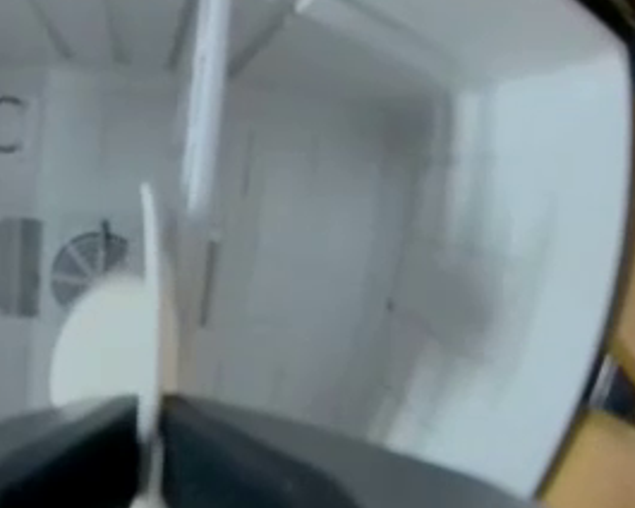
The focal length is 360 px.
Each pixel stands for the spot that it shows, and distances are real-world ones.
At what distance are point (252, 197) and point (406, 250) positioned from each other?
13.3 cm

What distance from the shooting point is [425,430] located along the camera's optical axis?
0.28 metres

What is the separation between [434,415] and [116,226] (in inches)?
10.79

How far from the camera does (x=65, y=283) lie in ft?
0.75

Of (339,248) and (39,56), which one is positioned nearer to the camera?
(39,56)

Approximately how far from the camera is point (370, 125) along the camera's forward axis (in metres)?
0.32

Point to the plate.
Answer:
(144, 303)

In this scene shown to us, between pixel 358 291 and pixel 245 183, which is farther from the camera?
pixel 358 291

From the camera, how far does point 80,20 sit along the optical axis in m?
0.14

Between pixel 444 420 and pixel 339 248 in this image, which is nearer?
pixel 444 420

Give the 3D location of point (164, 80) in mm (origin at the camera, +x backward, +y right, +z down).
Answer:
(-235, -105, -132)

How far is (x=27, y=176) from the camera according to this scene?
201mm

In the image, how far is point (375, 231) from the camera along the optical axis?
0.35m

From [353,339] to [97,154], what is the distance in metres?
0.28

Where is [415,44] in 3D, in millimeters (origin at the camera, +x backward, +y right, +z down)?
(-188, 59, -107)

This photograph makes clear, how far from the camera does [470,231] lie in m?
0.26

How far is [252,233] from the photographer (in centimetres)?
29.5

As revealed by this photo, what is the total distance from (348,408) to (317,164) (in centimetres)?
22.6
